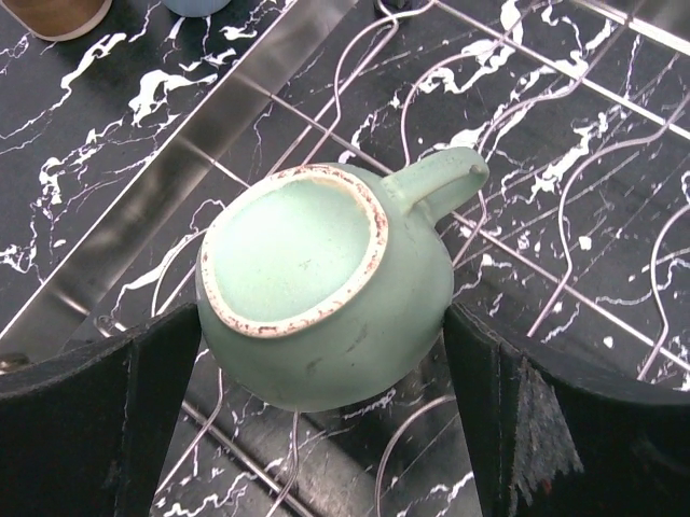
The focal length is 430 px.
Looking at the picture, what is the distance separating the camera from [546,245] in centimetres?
21.1

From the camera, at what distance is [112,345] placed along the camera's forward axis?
98mm

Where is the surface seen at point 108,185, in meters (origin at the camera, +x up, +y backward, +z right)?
(0.044, -0.244, -0.138)

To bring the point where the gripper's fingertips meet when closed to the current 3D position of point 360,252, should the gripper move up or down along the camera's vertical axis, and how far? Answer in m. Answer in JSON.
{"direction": "up", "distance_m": 0.019}

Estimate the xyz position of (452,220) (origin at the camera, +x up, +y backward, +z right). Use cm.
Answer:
(2.2, -21.8, 5.5)

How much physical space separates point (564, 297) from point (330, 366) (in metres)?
0.140

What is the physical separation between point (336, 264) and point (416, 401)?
11.5cm

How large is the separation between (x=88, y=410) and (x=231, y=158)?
0.600 feet

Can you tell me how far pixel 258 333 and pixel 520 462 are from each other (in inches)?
2.62

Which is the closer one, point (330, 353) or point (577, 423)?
point (577, 423)

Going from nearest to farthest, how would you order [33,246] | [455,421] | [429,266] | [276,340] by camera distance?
1. [276,340]
2. [429,266]
3. [455,421]
4. [33,246]

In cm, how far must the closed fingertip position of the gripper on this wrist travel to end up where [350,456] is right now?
8.7

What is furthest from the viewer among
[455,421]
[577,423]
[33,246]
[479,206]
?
[33,246]

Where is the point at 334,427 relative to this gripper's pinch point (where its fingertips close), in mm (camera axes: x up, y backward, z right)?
(-61, -50, 3)

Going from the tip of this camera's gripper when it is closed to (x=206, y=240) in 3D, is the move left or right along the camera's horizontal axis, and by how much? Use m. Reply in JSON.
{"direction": "left", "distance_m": 0.031}

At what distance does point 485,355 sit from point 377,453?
0.356 ft

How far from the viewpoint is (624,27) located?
0.236 metres

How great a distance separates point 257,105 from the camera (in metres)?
0.246

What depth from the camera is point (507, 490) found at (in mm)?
97

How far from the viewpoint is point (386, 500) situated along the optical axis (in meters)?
0.189

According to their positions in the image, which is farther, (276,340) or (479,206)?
(479,206)

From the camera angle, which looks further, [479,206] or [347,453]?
[479,206]

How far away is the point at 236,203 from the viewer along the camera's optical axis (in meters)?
0.121

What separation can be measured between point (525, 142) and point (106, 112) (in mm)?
246

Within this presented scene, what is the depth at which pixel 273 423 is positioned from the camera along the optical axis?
202mm

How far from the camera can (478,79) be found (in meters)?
0.237

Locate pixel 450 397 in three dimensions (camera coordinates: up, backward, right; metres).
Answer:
(-0.063, -0.197, 0.049)
